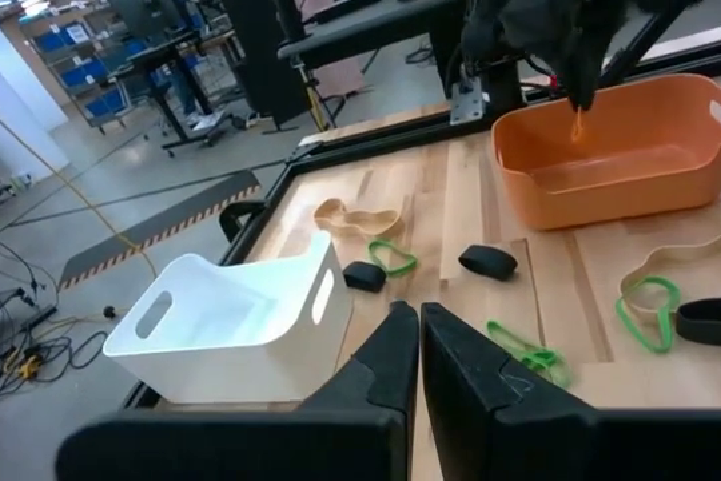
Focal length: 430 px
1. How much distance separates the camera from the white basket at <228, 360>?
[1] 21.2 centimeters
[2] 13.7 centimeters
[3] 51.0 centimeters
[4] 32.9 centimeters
4
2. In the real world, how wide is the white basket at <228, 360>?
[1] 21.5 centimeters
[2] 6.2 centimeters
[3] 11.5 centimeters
1
